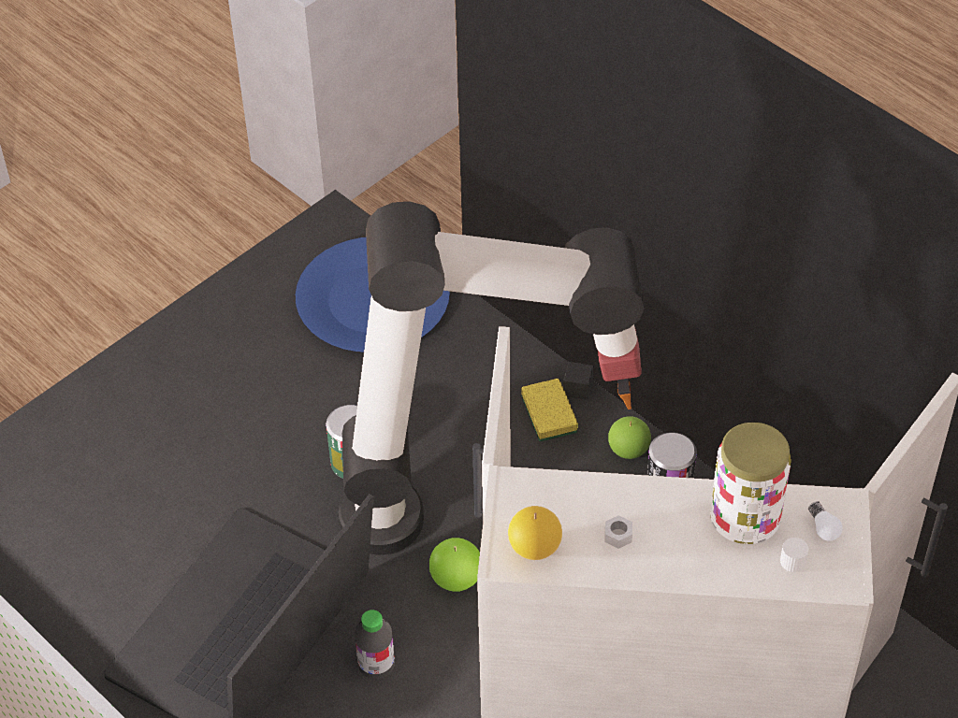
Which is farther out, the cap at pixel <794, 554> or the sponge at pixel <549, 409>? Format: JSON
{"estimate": "sponge"}
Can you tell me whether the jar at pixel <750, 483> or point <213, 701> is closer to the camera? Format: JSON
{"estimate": "jar at pixel <750, 483>"}
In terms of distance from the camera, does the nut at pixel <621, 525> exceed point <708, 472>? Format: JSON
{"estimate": false}
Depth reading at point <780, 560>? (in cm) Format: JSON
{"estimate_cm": 239}
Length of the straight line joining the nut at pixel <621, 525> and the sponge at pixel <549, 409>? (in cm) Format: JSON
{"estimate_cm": 88}
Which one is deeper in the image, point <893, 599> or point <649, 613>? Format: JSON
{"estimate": "point <893, 599>"}
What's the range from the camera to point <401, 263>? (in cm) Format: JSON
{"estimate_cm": 264}
